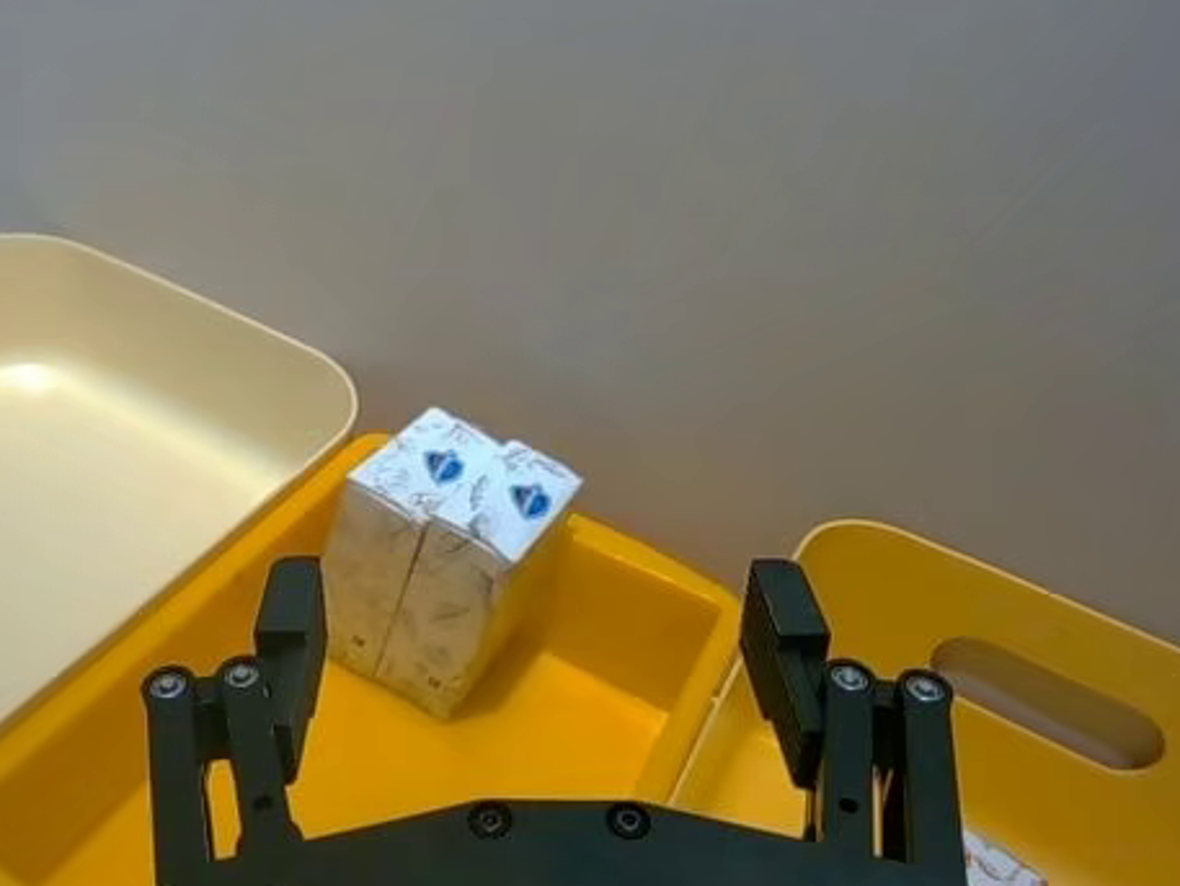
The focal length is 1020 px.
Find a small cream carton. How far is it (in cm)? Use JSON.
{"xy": [478, 569], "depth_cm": 36.2}
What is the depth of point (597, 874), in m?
0.113
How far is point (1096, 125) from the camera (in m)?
0.292
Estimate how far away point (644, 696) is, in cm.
43.3
